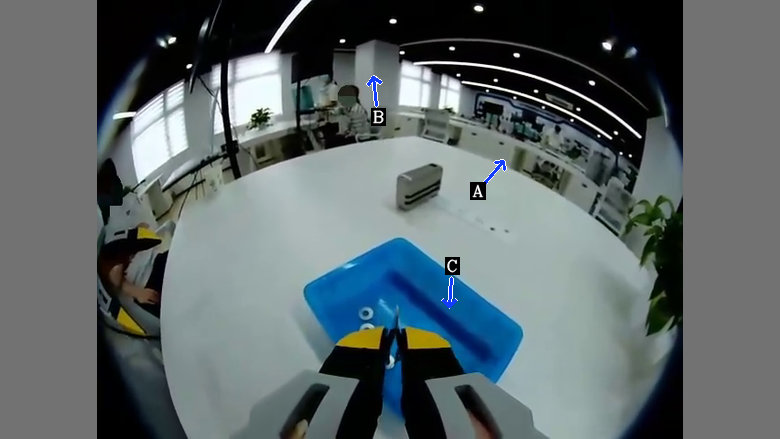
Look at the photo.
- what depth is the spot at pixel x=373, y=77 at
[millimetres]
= 2957
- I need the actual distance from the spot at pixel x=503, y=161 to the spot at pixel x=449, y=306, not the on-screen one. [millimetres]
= 2440
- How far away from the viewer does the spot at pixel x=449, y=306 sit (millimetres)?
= 184
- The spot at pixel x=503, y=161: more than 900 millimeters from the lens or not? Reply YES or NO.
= YES.
